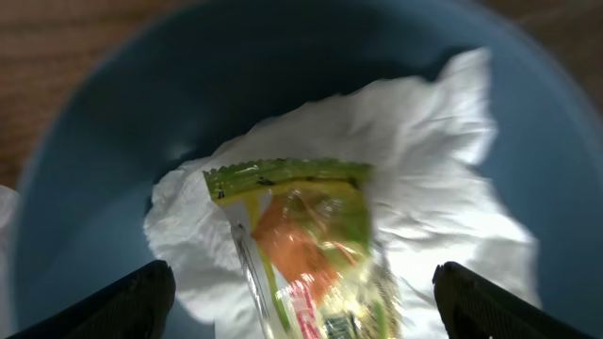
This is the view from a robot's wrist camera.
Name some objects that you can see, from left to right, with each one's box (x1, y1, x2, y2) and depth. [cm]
blue bowl: [11, 0, 603, 335], 10.6 cm
crumpled white tissue: [144, 50, 538, 339], 11.3 cm
green snack packet: [204, 159, 401, 339], 11.3 cm

